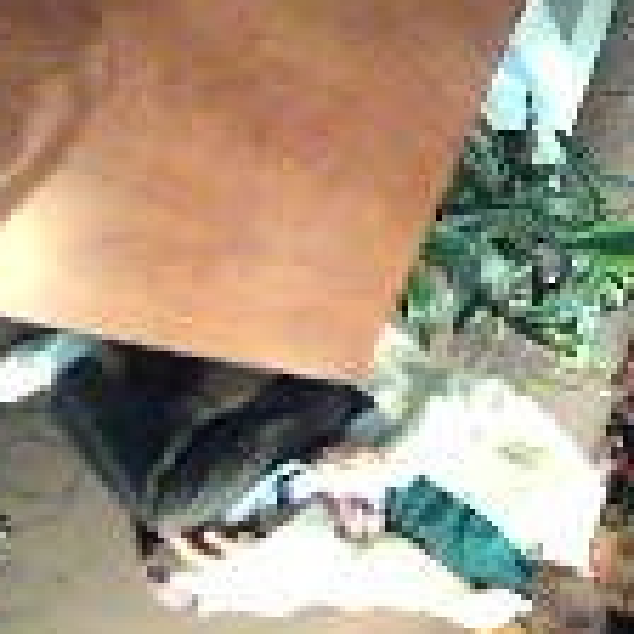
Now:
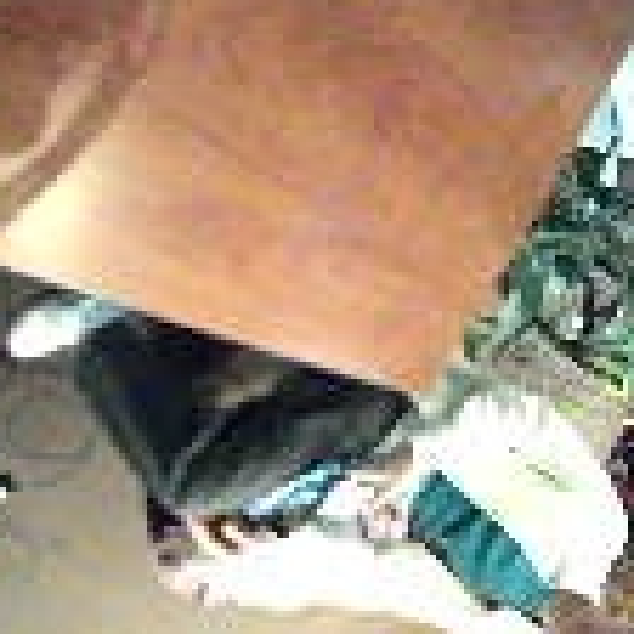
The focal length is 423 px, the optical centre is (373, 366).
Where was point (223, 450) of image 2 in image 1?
[191, 461]
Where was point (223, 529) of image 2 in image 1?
[203, 538]
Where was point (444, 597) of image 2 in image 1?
[431, 583]
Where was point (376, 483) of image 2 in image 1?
[342, 478]
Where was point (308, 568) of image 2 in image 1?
[294, 570]
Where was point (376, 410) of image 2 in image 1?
[331, 406]
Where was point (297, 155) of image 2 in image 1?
[186, 180]
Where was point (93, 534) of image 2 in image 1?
[93, 570]
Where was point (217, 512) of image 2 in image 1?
[195, 523]
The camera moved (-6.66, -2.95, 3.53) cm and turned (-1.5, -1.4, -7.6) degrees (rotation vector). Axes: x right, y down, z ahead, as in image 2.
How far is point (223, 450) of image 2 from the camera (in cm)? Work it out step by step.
Match in image 1: (191, 461)
Lens distortion: too large to triangulate
Estimated depth ≈ 63.5 cm
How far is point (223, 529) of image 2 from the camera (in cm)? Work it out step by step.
Match in image 1: (203, 538)
Lens distortion: too large to triangulate
Estimated depth ≈ 63.1 cm
